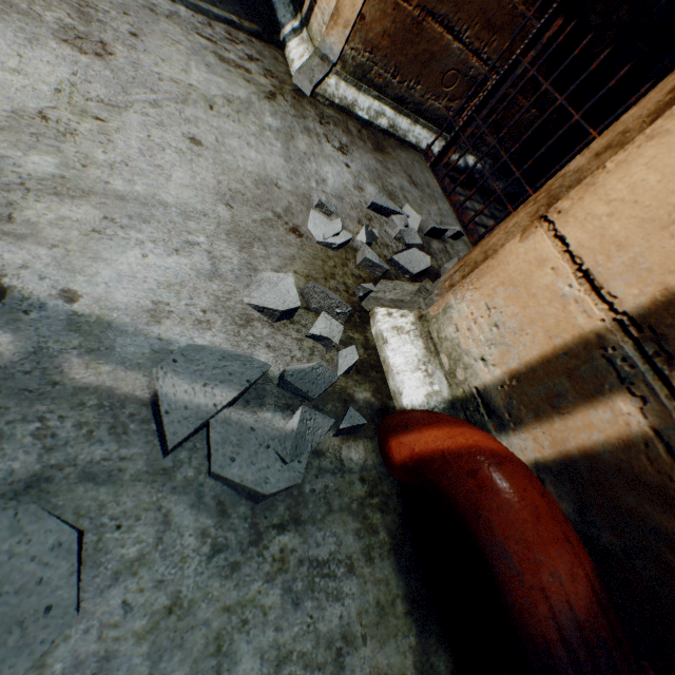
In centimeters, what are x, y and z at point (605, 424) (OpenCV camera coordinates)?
(57, 18, 71)

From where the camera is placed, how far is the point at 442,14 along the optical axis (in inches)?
76.9

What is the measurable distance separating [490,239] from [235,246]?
2.63ft

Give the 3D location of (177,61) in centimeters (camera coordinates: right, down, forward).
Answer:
(-72, -125, 152)

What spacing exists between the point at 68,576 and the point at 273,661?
0.39 meters

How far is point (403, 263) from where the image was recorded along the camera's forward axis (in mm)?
1534

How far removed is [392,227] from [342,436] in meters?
1.18

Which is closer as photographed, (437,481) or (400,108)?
(437,481)

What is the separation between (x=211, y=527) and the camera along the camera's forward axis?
27.0 inches

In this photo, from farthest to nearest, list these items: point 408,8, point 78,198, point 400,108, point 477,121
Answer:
point 400,108 > point 477,121 > point 408,8 > point 78,198

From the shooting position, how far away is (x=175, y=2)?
71.6 inches

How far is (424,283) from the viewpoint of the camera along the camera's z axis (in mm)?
1237

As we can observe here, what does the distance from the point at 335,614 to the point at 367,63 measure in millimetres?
2669

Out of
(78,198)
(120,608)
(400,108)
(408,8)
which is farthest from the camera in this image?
(400,108)

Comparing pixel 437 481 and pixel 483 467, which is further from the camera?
pixel 437 481

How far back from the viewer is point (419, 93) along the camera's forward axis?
2.31m

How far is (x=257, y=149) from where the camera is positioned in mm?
1488

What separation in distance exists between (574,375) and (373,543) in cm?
62

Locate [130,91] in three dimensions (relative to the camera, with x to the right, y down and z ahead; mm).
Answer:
(-770, -915, 1254)

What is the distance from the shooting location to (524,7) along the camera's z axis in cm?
202

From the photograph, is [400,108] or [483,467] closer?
[483,467]

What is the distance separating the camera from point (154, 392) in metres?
0.72

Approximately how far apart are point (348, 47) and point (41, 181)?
192 cm
